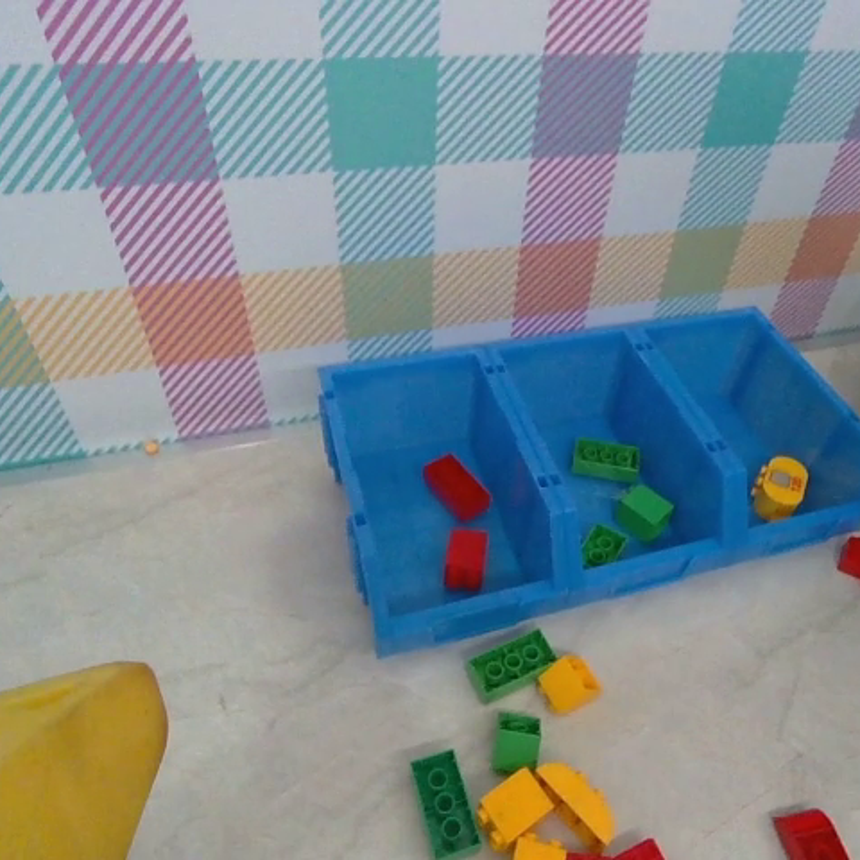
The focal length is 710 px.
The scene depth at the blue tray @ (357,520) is 51 cm.
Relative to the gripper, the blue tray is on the left.
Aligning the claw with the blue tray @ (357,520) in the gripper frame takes 11 cm left and 21 cm down.
